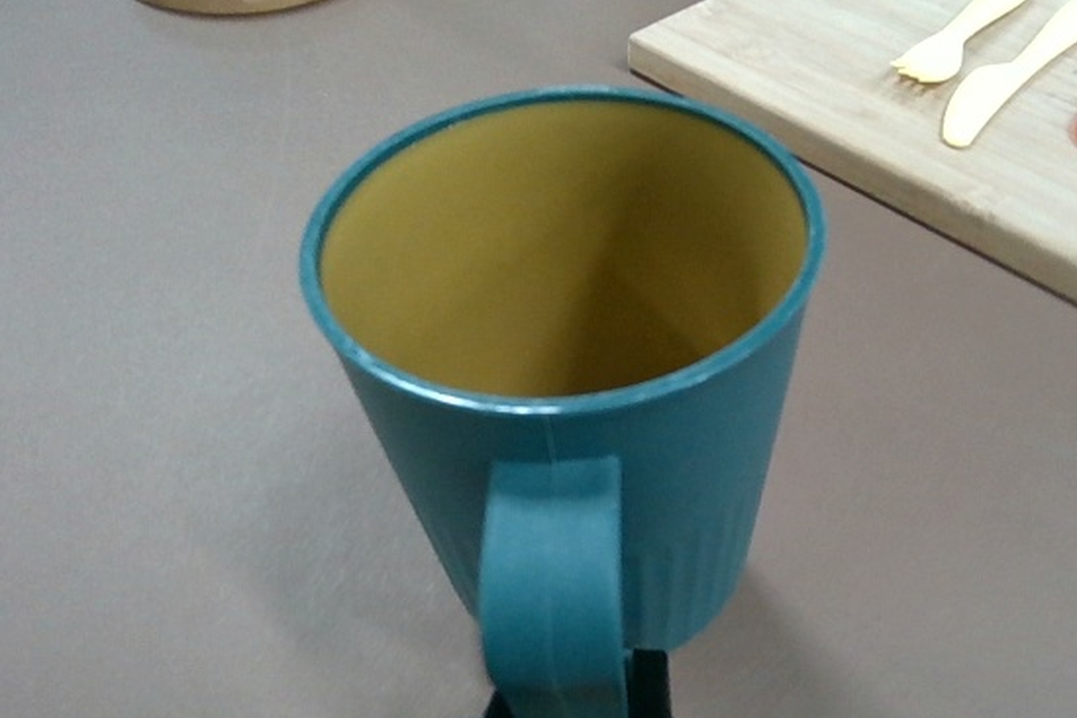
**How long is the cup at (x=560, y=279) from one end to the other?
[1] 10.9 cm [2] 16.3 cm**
1

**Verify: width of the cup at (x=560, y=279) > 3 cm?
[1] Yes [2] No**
1

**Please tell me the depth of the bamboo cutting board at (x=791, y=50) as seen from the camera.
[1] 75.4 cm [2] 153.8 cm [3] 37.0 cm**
3

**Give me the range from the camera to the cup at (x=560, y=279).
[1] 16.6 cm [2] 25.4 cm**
1

